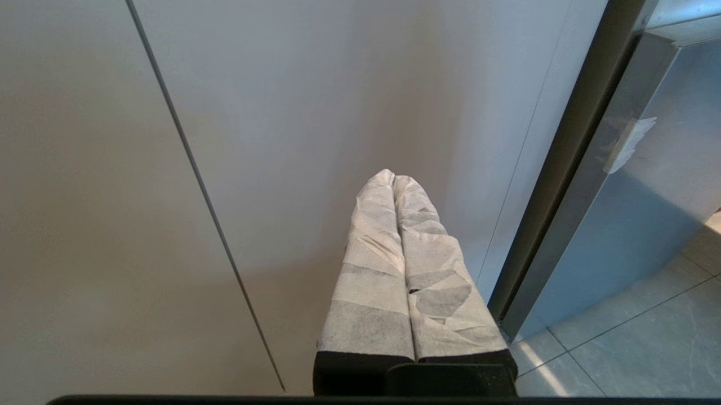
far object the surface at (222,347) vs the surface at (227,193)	The surface at (222,347)
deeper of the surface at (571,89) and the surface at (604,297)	The surface at (604,297)
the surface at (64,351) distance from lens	44 centimeters
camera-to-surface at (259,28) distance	31 centimeters
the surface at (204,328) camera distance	53 centimeters
